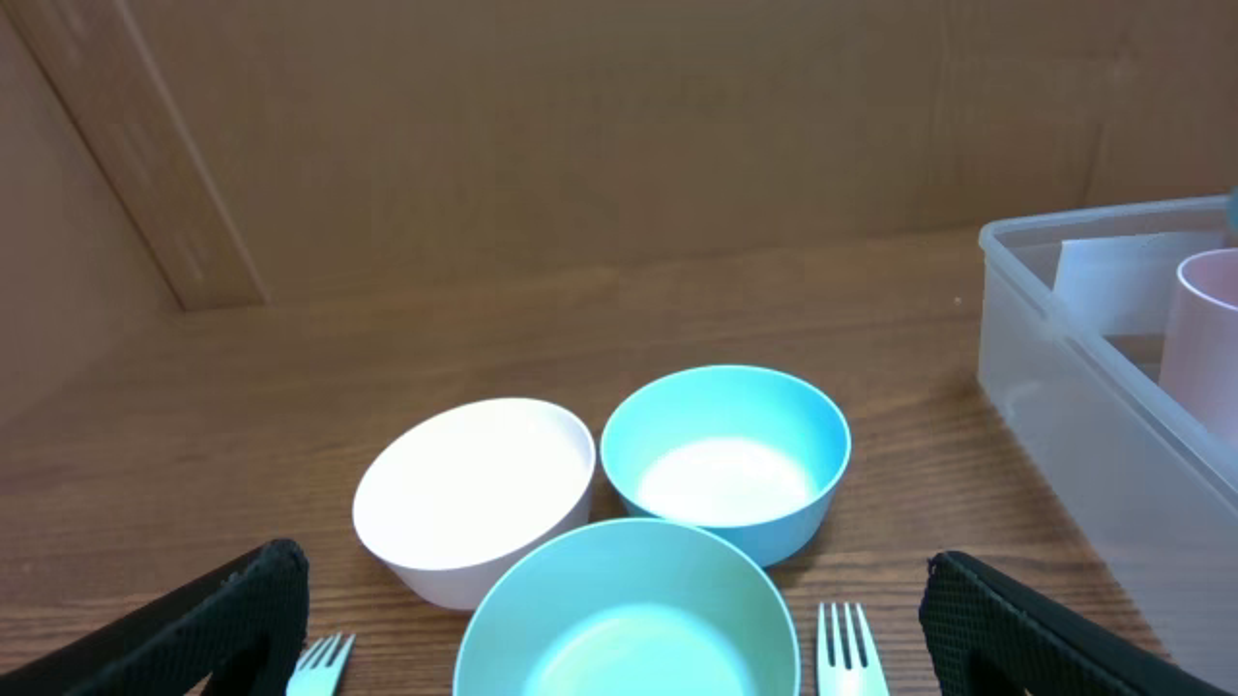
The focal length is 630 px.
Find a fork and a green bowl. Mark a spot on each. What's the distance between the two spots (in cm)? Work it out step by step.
Fork: at (320, 666), depth ≈ 27.0 cm
Green bowl: at (633, 609), depth ≈ 27.3 cm
Offset across the image ≈ 13.8 cm
Depth offset = 27.3 − 27.0 = 0.3 cm
Straight-line distance = √(offset across the image² + depth offset²) = √(13.8² + 0.3²) = 13.8 cm
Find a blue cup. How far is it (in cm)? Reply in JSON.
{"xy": [728, 435], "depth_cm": 37.0}
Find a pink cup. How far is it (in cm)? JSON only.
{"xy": [1202, 335], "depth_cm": 28.4}
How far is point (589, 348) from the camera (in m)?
0.488
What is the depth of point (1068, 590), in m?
0.261
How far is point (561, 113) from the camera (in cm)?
53.9
